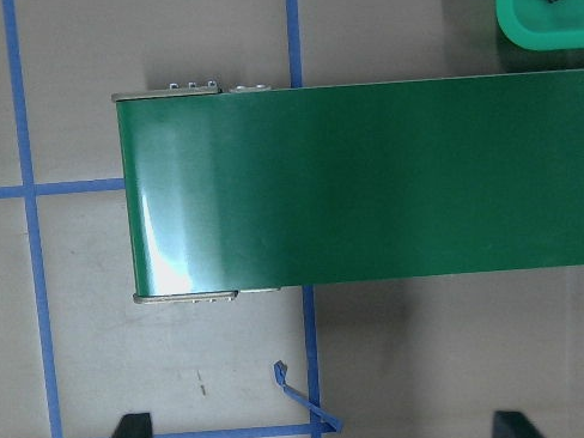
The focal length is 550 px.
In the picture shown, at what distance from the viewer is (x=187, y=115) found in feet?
1.333

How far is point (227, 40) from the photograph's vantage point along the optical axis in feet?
1.545

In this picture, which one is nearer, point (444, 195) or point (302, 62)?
point (444, 195)

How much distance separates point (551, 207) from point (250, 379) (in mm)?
295

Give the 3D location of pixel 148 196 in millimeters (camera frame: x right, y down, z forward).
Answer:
(-107, -17, 414)

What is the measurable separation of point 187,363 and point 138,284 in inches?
4.65

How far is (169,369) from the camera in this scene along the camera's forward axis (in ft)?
1.658

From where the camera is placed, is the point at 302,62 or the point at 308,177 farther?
the point at 302,62

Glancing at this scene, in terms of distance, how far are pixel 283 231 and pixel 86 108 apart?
207 millimetres

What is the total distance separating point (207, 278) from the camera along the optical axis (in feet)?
1.385

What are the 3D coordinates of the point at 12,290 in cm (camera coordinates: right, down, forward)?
(-25.0, 6.4, 49.1)

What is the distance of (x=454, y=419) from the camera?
520mm

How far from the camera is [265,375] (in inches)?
20.02

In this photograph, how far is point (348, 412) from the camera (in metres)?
0.515

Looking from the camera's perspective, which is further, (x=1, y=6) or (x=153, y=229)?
(x=1, y=6)

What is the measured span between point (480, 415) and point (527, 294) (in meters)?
0.122

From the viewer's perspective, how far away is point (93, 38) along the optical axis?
0.467 meters

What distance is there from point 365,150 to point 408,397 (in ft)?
0.806

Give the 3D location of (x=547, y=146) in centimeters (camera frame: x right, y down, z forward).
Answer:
(19.2, -5.4, 41.8)

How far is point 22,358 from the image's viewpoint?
0.499 m

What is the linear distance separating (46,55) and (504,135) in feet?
1.245
